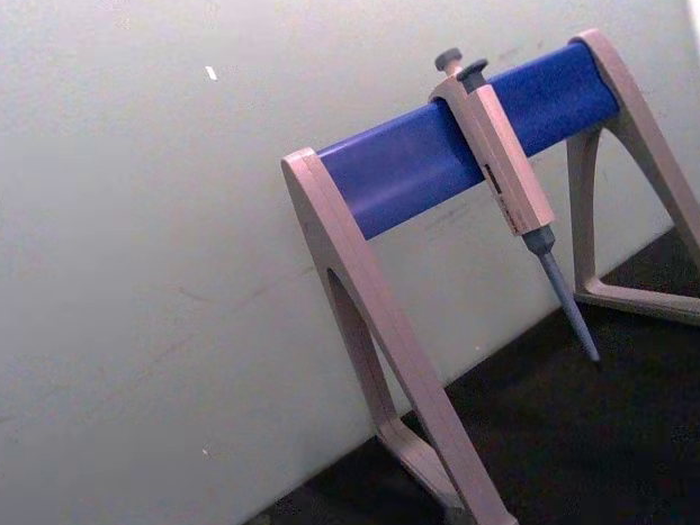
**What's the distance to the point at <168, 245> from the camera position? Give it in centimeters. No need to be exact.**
35

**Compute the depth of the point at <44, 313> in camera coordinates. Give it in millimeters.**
327

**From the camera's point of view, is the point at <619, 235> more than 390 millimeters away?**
yes

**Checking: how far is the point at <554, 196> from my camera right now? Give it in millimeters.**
458

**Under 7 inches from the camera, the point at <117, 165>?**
no

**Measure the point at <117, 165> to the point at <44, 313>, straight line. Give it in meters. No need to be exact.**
0.12

